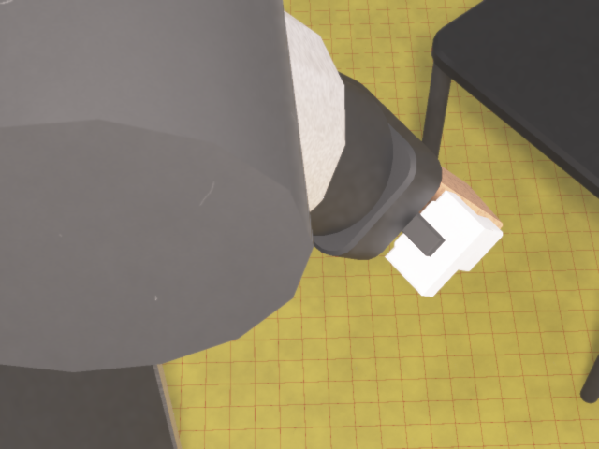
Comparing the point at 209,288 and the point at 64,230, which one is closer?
the point at 64,230

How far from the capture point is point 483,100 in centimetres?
142.0

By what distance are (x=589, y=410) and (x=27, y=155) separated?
1559 millimetres

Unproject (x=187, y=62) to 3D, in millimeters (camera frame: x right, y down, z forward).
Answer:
(-22, -32, 217)

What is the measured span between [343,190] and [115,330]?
110 millimetres

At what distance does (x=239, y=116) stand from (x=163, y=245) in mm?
35

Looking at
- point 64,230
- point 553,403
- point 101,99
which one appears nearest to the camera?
point 101,99

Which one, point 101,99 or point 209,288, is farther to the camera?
point 209,288

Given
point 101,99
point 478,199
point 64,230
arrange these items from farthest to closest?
point 478,199, point 64,230, point 101,99

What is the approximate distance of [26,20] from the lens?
21.3 cm

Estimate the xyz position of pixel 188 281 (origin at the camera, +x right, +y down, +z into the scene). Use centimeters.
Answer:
(-2.5, 1.3, 24.9)

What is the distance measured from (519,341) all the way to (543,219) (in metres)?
0.241

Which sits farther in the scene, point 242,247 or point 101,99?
point 242,247

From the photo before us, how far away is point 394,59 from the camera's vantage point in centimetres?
205.4

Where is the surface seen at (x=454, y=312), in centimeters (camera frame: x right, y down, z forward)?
(24.7, 14.1, 175.2)

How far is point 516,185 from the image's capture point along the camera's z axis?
1.891 meters

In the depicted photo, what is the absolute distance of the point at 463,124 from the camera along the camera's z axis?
77.42 inches

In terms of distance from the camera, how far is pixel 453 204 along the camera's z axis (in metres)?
0.403

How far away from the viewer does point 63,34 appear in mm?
211

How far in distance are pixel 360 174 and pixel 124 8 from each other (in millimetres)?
149

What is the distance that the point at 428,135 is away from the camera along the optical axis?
159.3cm

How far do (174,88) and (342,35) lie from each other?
1.910 meters

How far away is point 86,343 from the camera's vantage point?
0.268m
